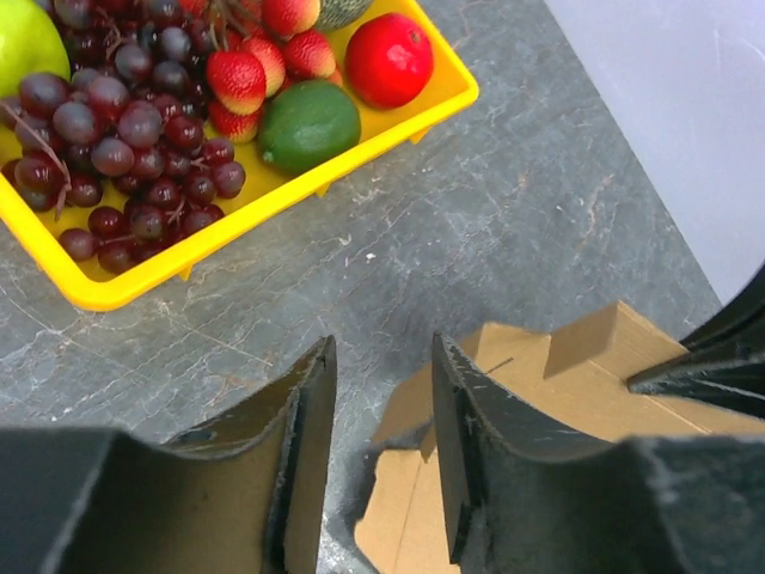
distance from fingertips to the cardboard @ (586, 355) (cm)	14.5
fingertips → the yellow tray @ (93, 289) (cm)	16.1
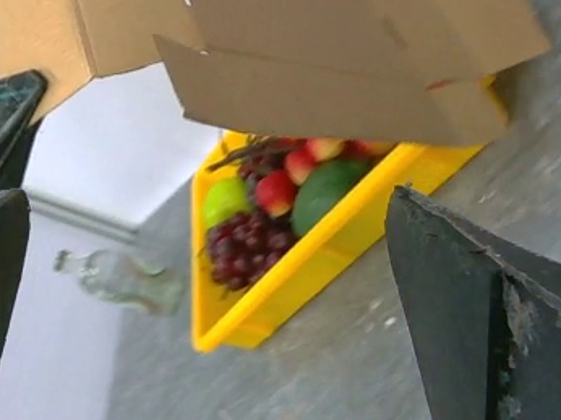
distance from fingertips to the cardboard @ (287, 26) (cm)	20.4
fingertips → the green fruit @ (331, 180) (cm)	38.5
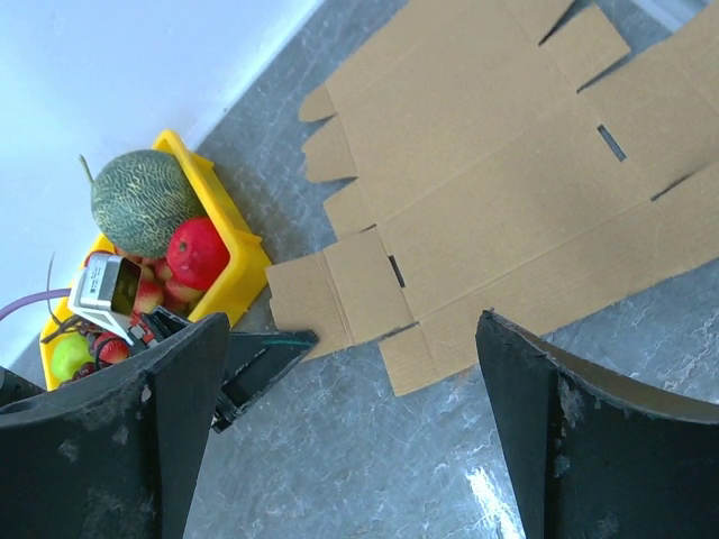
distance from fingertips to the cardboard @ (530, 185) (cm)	22.0
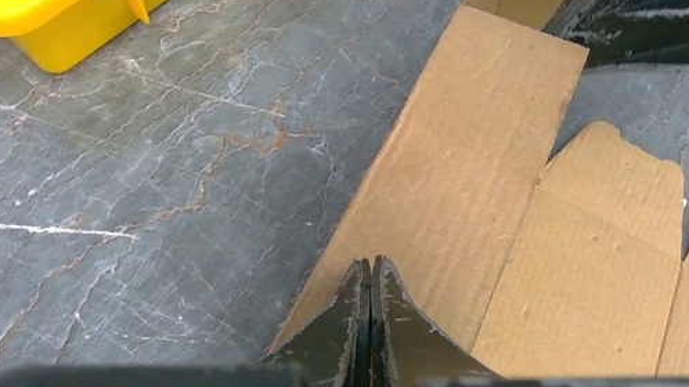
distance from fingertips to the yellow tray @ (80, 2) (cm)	18.0
